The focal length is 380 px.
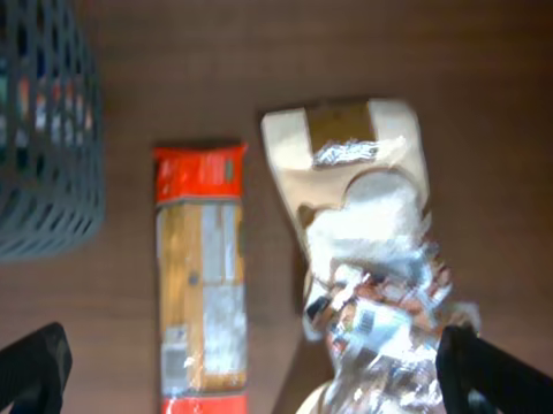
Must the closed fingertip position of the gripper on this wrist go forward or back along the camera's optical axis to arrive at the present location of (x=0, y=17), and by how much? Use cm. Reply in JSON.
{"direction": "forward", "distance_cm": 10.3}

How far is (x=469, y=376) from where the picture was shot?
84 millimetres

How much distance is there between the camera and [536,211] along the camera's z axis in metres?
0.423

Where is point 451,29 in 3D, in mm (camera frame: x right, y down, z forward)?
(207, -212, 455)

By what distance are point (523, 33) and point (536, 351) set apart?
36.2 centimetres

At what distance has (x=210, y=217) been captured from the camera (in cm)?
36.3

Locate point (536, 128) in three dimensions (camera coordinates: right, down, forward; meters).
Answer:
(0.295, -0.090, 0.440)

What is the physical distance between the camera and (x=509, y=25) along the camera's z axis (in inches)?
18.14

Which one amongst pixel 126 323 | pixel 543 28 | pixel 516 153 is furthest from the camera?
pixel 543 28

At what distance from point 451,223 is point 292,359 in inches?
8.75

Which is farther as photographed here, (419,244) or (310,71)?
(310,71)

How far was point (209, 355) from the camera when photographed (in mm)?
339

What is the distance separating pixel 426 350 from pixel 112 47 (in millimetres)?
462

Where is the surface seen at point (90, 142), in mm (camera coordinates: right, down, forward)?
(-175, -61, 340)

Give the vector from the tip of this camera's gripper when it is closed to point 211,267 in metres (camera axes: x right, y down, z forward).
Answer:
(-0.057, 0.023, 0.259)

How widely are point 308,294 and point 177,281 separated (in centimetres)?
12.7

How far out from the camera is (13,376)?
7.0 cm

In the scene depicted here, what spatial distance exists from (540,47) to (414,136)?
21.1cm

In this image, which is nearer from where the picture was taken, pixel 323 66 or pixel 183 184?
pixel 183 184

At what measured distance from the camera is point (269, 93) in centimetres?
42.5

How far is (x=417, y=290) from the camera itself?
1.173 feet

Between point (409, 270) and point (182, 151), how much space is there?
25.2 centimetres

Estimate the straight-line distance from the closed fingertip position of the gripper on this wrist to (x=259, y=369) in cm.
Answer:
30.8

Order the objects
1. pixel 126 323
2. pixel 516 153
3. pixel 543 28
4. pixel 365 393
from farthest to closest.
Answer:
pixel 543 28 → pixel 516 153 → pixel 126 323 → pixel 365 393

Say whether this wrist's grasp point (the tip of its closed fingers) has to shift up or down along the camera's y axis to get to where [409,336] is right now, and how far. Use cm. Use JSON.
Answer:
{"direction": "down", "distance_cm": 8.2}

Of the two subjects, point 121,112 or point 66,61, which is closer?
point 66,61

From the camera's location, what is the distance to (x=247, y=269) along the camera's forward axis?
1.280ft
